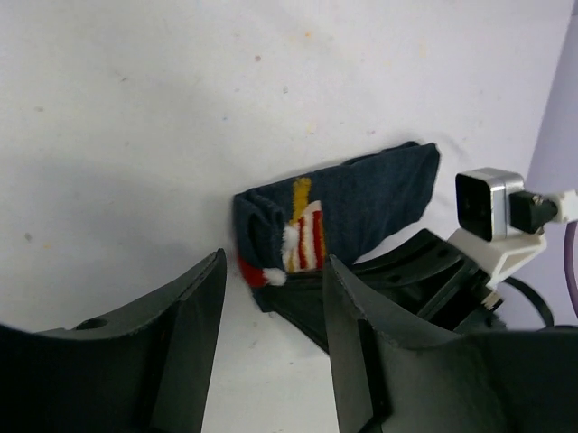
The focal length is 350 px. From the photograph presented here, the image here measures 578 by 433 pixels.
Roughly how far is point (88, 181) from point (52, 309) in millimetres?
57

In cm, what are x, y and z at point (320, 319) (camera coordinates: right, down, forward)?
(2.0, 6.2, 21.7)

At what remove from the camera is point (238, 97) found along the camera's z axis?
0.626 ft

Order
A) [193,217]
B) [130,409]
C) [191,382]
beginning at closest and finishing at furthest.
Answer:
[130,409], [191,382], [193,217]

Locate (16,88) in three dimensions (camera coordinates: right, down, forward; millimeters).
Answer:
(-99, -47, 127)

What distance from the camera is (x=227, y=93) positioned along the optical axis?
0.18 meters

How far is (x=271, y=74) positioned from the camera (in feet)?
0.66

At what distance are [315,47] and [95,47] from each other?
13.0cm

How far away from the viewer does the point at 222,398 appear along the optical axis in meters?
0.23

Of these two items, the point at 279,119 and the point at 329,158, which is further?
the point at 329,158

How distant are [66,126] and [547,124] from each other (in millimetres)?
768

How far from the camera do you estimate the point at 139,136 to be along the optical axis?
16.0cm

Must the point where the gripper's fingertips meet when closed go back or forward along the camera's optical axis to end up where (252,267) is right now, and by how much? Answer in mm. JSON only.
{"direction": "forward", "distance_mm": 55}

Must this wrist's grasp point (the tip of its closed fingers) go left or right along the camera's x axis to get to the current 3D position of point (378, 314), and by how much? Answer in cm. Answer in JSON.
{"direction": "right", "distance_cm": 2.8}

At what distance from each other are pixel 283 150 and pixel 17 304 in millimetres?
152

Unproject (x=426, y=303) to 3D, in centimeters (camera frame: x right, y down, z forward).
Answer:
(7.9, 4.8, 20.1)

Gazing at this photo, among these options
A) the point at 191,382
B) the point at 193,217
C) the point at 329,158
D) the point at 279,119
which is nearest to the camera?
the point at 191,382

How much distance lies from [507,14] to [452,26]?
0.468 ft

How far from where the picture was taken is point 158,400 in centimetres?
7.6

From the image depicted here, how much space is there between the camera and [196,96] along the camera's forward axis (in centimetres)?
17.4

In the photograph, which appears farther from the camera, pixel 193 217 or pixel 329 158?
pixel 329 158

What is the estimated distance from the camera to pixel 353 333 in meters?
0.08

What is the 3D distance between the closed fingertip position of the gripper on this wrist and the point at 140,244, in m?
0.07

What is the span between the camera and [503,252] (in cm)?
20.3

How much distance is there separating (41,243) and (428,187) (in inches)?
11.74

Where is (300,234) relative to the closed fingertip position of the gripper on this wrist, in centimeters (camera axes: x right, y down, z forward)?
(1.4, -0.8, 7.0)

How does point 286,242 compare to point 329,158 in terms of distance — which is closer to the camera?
point 286,242
